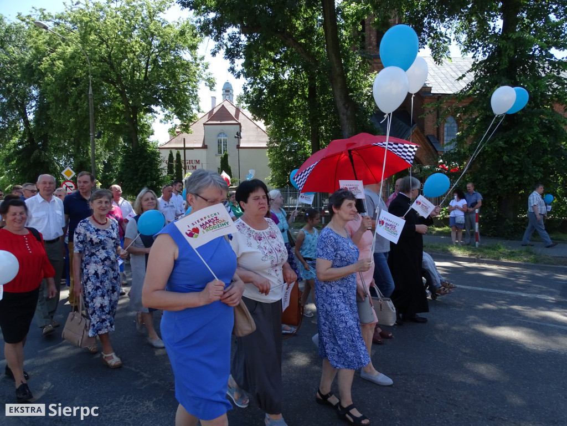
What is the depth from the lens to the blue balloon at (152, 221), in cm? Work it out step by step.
Edge pixels: (137, 223), (165, 223)
True span parallel to the image plane ≈ 30.3 cm
Span in the image = 165 − 137 = 28 px
Focal length ≈ 430 px
Depth = focal length × true span / span in the image = 430 × 30.3 / 28 = 465.3 cm
